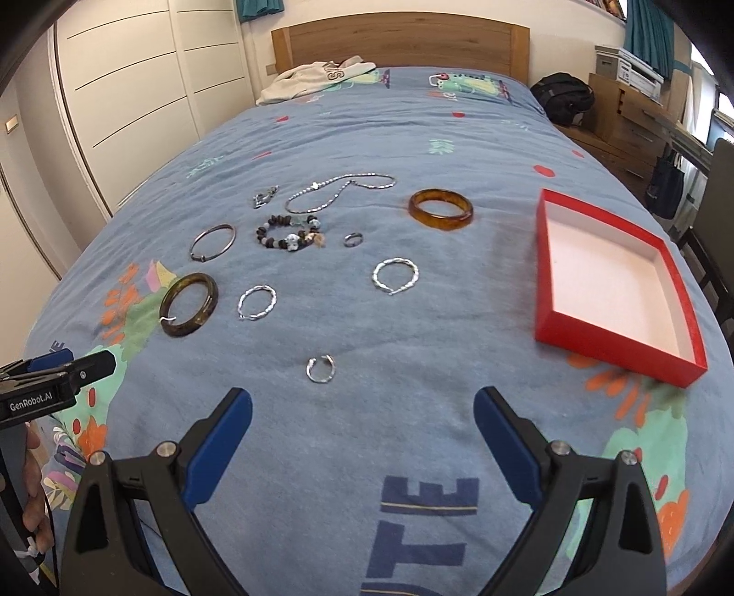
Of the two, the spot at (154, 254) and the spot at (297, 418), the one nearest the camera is the spot at (297, 418).
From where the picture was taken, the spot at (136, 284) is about 29.1 cm away.
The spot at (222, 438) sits 7.9 cm from the camera.
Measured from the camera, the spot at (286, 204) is 34.4 cm away.
